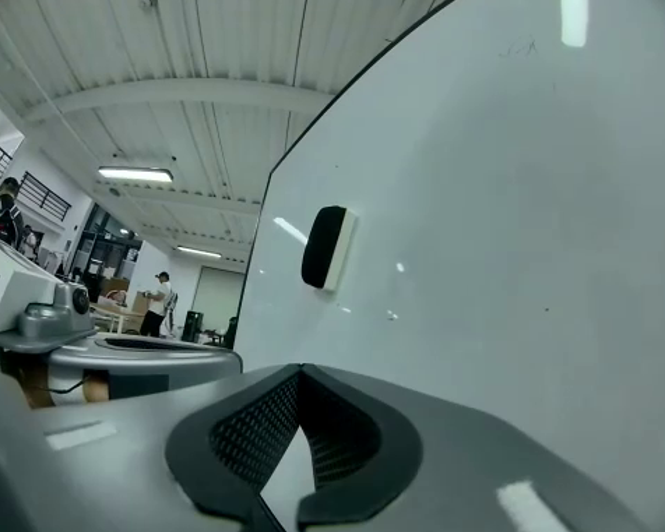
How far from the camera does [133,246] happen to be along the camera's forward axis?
3.254 m

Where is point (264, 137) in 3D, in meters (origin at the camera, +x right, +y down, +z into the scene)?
(-0.601, -1.198, 1.715)

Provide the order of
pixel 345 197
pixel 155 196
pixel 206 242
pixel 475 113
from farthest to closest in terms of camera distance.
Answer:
pixel 206 242, pixel 155 196, pixel 345 197, pixel 475 113

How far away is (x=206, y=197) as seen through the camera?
2.634 m

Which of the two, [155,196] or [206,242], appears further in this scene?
[206,242]

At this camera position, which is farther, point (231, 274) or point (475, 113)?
point (231, 274)

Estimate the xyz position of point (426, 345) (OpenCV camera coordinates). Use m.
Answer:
(0.076, 0.063, 0.157)

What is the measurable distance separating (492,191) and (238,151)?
2323mm

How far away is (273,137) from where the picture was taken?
1.720 metres

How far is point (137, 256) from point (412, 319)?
5.154 metres

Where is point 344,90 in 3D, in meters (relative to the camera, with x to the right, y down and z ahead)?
(0.036, -0.395, 0.398)

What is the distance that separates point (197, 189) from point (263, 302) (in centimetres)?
289.7

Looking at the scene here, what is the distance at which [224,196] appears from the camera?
2.650 m

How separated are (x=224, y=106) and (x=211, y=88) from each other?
269 mm

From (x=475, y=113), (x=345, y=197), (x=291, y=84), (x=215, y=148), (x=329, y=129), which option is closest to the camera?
(x=475, y=113)

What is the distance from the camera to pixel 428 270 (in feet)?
0.574

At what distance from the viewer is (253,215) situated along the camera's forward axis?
2842mm

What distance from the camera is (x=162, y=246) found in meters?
3.098

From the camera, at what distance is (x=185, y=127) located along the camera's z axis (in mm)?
1514

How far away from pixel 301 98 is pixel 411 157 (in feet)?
5.028

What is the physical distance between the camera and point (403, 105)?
9.60 inches

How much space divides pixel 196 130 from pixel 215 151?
1.015ft

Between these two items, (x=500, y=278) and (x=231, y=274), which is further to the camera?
(x=231, y=274)
